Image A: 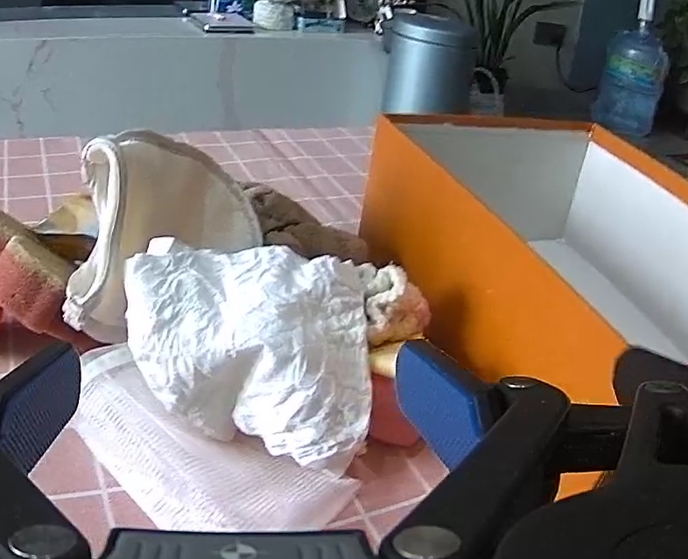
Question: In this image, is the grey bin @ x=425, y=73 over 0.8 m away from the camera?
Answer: Yes

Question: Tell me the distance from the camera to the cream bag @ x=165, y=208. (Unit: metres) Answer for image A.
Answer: 0.375

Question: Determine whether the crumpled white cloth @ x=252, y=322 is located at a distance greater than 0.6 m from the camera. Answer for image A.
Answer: No

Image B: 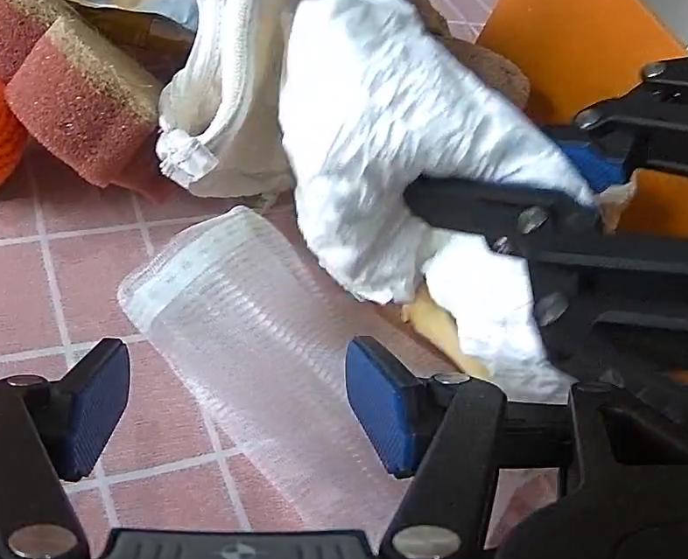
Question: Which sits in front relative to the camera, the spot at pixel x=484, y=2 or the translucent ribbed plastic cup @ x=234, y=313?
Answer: translucent ribbed plastic cup @ x=234, y=313

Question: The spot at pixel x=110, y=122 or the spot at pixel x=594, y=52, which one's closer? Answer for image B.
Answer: spot at pixel x=110, y=122

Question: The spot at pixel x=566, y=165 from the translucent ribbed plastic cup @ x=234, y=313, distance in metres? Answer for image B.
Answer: 0.115

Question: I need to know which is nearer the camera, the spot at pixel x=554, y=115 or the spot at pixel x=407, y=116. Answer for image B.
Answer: spot at pixel x=407, y=116

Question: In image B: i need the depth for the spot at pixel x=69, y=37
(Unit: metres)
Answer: 0.194

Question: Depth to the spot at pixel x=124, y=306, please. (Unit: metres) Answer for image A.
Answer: 0.322

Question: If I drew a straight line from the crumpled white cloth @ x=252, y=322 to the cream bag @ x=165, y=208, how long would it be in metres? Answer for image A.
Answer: 0.114

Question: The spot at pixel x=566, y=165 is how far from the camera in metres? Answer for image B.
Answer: 0.174

